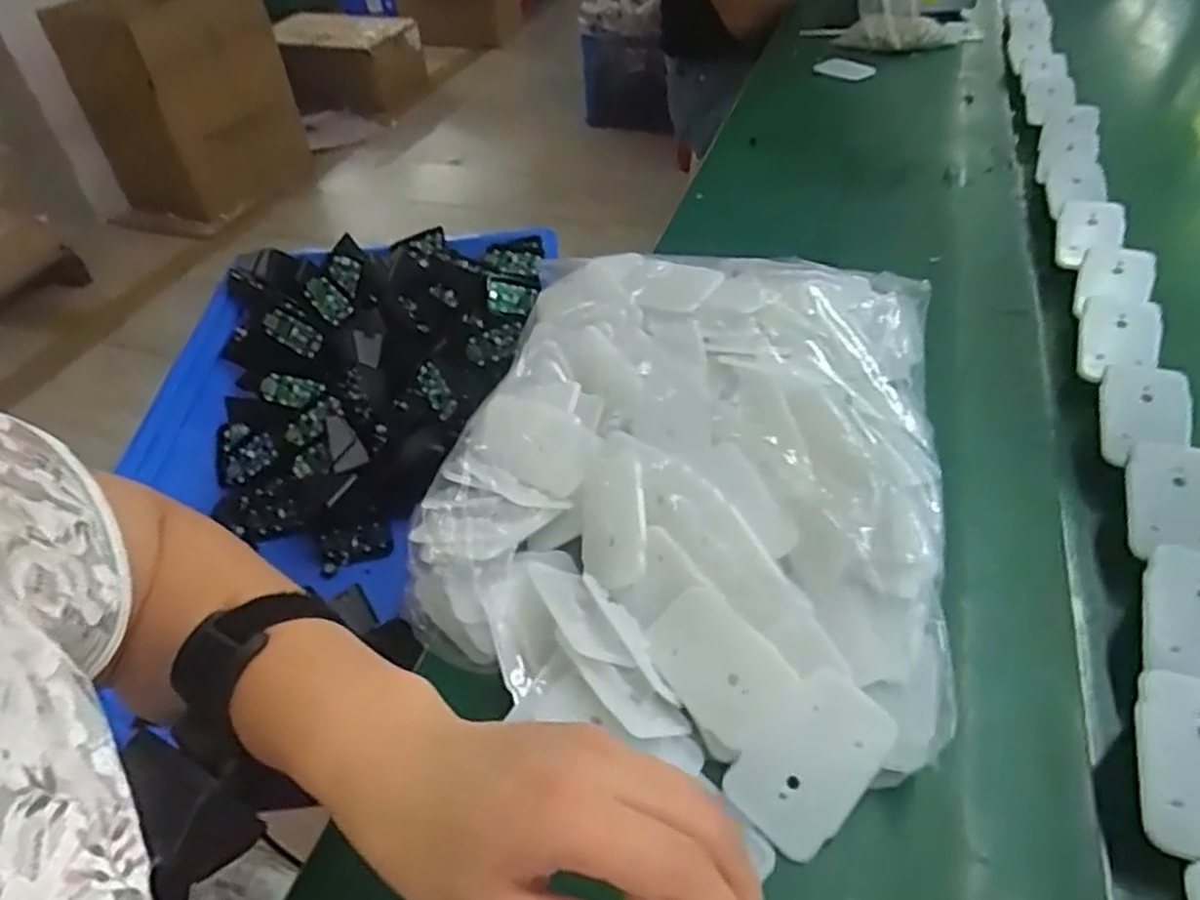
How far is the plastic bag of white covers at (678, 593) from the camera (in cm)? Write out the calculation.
Edges: (795, 259), (795, 862)
Actual size ≈ 33.9 cm
Size in the image = 862 - 259 = 603 px
Focal length ≈ 760 px
Distance = focal length * actual size / size in the image = 760 * 33.9 / 603 = 42.7 cm
